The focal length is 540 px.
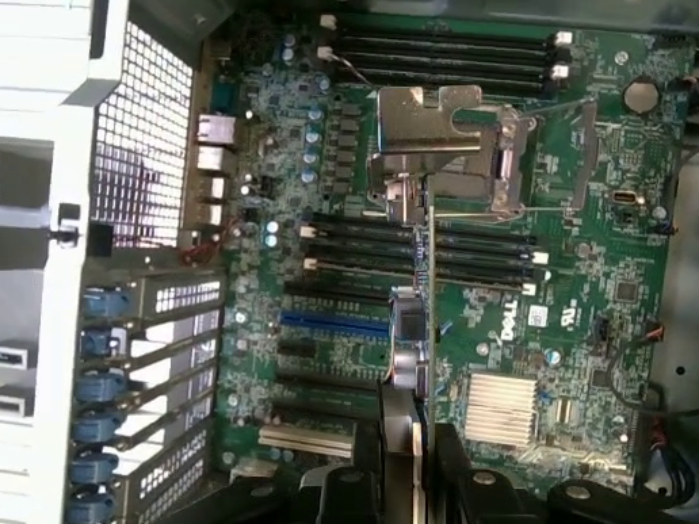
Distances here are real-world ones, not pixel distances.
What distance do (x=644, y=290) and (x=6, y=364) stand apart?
1.435ft

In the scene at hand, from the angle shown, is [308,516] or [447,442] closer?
[308,516]

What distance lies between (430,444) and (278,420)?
0.244 metres

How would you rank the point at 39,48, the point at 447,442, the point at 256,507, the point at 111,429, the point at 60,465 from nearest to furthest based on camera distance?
1. the point at 256,507
2. the point at 447,442
3. the point at 60,465
4. the point at 111,429
5. the point at 39,48

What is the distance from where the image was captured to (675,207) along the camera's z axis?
33.1 centimetres

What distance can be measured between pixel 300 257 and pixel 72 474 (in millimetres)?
181

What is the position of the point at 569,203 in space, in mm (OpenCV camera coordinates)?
(139, -37, 333)

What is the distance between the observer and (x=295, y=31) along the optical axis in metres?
0.360

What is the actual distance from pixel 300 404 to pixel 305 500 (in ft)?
0.862

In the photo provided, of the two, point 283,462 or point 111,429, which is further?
point 283,462

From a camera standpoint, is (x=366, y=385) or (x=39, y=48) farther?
(x=39, y=48)

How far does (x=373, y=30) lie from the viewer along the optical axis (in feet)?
1.149

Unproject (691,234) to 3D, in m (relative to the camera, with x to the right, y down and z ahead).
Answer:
(0.217, -0.017, 0.330)

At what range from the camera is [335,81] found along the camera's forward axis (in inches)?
14.03

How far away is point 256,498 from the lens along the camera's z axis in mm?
97

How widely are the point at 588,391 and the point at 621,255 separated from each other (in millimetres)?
90

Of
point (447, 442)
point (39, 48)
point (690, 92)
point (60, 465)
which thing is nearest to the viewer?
point (447, 442)

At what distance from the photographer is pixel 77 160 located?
222 mm

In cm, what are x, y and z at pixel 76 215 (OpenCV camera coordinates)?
(-11.3, -1.9, 22.4)

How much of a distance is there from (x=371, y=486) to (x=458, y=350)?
25.3 cm

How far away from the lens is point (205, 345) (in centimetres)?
34.9

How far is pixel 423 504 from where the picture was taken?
127 millimetres

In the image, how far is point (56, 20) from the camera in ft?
1.336
